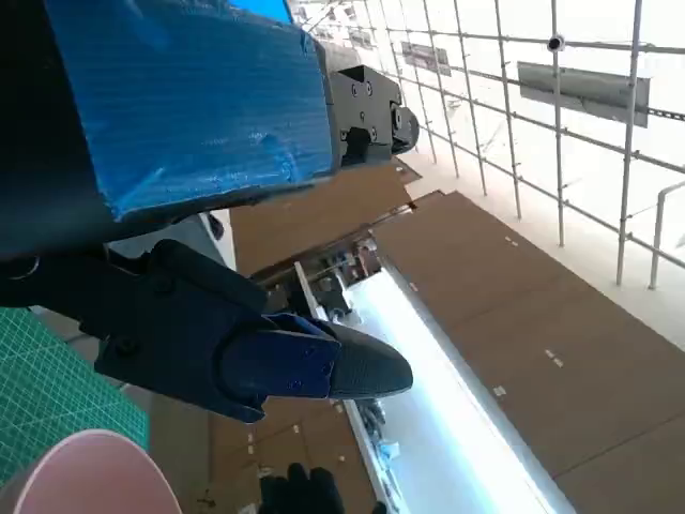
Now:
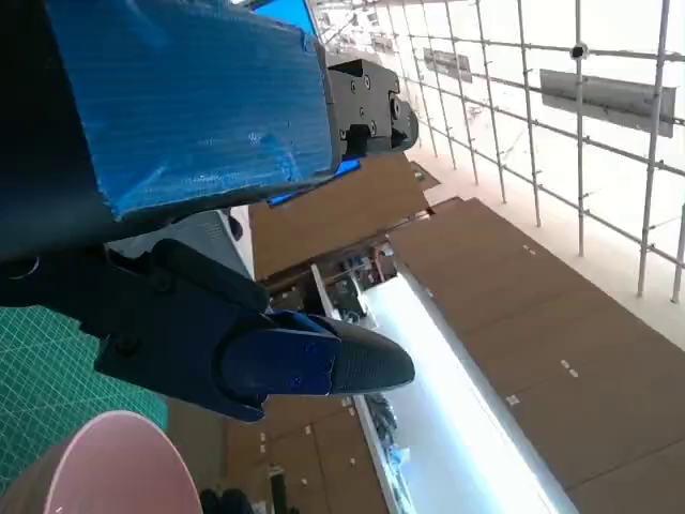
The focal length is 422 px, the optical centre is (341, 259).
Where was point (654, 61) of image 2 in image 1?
[629, 52]
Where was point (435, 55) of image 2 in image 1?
[413, 48]
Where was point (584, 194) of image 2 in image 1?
[563, 185]
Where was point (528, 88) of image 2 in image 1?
[506, 80]
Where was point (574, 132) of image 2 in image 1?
[552, 123]
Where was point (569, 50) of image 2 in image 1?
[546, 42]
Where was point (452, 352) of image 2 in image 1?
[438, 346]
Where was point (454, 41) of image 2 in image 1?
[432, 34]
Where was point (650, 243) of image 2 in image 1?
[628, 232]
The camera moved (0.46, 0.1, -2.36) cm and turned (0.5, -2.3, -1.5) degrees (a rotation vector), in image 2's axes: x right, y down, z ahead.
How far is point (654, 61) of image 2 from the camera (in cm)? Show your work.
Match in image 1: (629, 52)
Lens distortion: small
Without the rotation = (629, 52) rotated by (-0.5, 2.3, 1.5) degrees = (659, 59)
Shift in x = 659 - 654 = 5 px, too small to triangulate
Depth by eye ≈ 229.4 cm
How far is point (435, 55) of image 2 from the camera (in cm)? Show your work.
Match in image 1: (413, 48)
Lens distortion: small
Without the rotation = (413, 48) rotated by (-0.5, 2.3, 1.5) degrees = (436, 53)
Shift in y = 53 - 55 = -2 px, too small to triangulate
Depth by eye ≈ 462.5 cm
